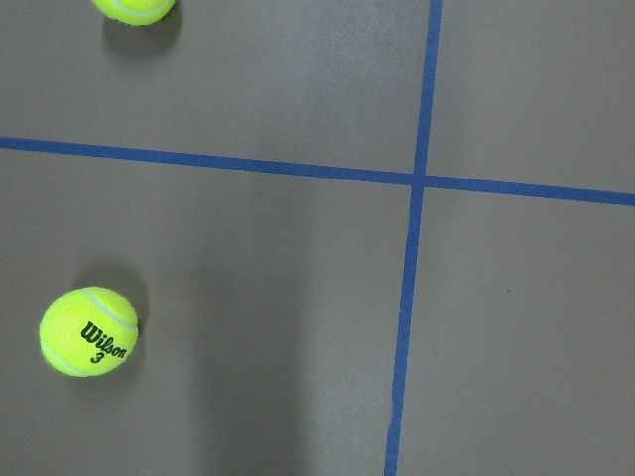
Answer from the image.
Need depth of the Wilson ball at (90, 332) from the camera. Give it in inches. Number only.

12.9

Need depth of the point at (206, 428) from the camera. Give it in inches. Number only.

15.2

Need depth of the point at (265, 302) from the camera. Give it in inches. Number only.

15.2

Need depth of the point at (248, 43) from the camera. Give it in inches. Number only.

15.6

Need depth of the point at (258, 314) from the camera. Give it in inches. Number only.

15.2

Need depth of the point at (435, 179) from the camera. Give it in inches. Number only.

15.1

